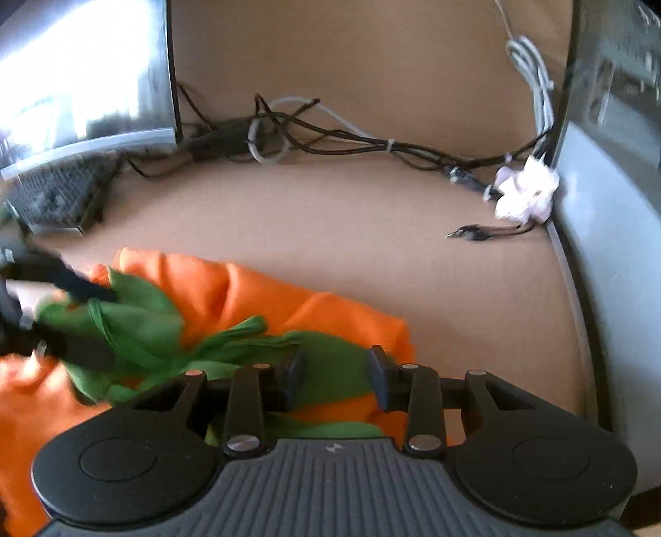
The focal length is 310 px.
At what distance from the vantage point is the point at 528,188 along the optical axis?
0.24m

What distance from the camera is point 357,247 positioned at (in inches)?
10.14

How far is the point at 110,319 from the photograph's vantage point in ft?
0.48

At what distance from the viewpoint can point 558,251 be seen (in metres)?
0.22

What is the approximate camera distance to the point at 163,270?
0.618 feet

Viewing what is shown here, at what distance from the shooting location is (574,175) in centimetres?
20.4

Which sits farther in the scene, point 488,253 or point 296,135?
point 296,135

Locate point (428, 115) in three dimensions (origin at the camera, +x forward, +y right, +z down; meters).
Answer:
(0.329, 0.116, -0.206)

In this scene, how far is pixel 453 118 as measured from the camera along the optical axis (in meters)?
0.32

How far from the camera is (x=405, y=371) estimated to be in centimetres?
9.3

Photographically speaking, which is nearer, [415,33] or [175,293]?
[175,293]

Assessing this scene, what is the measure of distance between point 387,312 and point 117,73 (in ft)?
1.17

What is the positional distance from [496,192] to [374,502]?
31.4 cm

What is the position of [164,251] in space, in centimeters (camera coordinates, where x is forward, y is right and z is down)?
(26.5, -16.3, -3.1)

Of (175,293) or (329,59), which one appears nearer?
(175,293)

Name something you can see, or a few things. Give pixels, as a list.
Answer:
- grey case [611,247]
- keyboard [57,198]

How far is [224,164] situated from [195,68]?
0.589 feet

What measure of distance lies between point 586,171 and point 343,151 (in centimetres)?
27.3
